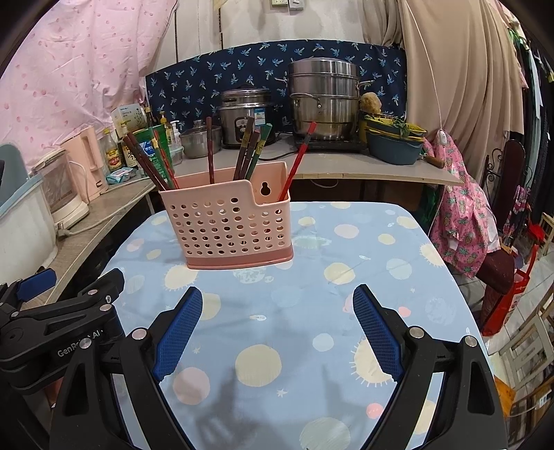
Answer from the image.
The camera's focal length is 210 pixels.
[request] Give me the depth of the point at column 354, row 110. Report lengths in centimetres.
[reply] 68.2
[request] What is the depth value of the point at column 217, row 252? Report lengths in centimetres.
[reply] 32.8
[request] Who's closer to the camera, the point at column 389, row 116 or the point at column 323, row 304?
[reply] point at column 323, row 304
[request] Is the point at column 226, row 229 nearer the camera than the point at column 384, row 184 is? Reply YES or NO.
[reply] YES
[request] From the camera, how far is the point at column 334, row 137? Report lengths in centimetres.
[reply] 73.1
